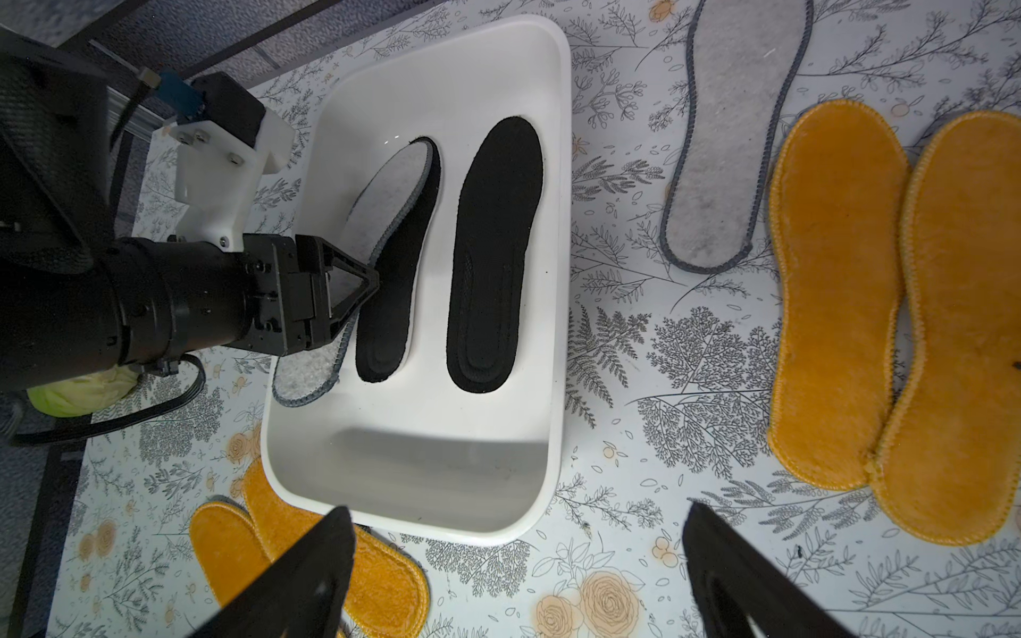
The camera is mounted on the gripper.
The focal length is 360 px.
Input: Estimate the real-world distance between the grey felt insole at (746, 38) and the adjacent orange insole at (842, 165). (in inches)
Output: about 4.8 in
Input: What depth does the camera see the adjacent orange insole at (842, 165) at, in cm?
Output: about 23.6 cm
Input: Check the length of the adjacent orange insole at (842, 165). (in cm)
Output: about 23.9 cm
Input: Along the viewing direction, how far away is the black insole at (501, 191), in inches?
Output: about 12.6 in
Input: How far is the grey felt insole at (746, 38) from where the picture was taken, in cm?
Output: about 27.8 cm
